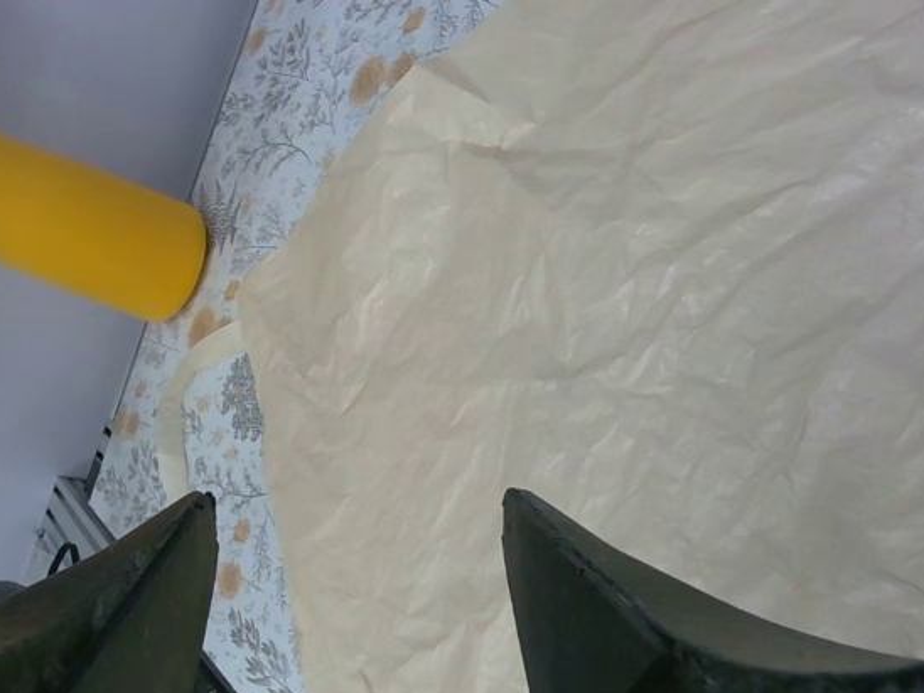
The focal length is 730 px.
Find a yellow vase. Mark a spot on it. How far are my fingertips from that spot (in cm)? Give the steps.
Where the fingertips would meet: pixel (358, 502), depth ~ 14.9 cm
Yellow vase: pixel (10, 201), depth ~ 58.1 cm
Forward = object depth - fingertip depth = 58.1 - 14.9 = 43.2 cm
Right of the fingertips ~ -28.1 cm
Down from the fingertips ~ -18.8 cm
Total distance = sqrt(forward**2 + right**2 + down**2) = sqrt(43.2**2 + (-28.1)**2 + (-18.8)**2) = 54.9 cm
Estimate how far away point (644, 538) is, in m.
0.33
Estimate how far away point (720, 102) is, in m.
0.34
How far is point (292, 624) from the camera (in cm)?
49.7
